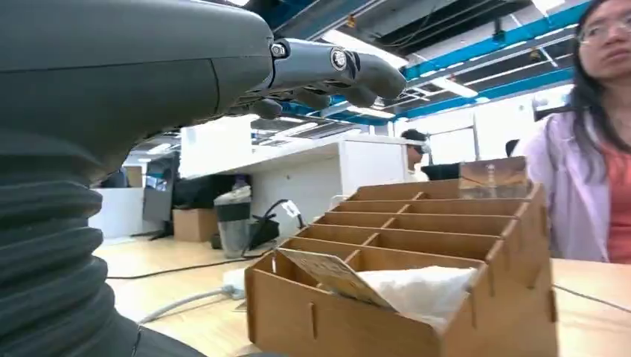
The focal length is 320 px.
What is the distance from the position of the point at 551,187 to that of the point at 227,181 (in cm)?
95.6

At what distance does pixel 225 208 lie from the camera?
0.755 meters

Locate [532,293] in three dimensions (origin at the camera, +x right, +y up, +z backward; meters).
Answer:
(0.141, -0.076, -0.211)

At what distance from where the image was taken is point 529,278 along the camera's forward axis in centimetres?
20.9

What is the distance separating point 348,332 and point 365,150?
489 mm

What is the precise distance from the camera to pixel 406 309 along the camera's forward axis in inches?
7.14

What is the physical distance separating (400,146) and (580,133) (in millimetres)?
381

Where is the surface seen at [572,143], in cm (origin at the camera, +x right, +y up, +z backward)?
(54.5, 8.1, -68.1)

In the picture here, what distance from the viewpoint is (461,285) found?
0.165 meters

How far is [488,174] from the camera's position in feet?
0.873

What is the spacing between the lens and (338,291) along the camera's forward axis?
0.199 m

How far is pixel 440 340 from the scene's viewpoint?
14.4 cm

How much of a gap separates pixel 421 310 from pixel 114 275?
26.29 inches

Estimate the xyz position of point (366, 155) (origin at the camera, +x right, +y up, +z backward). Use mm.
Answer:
(93, 50, -649)

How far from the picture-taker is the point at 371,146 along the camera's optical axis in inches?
26.09

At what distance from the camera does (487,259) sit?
177 millimetres

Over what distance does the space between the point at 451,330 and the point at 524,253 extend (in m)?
0.096
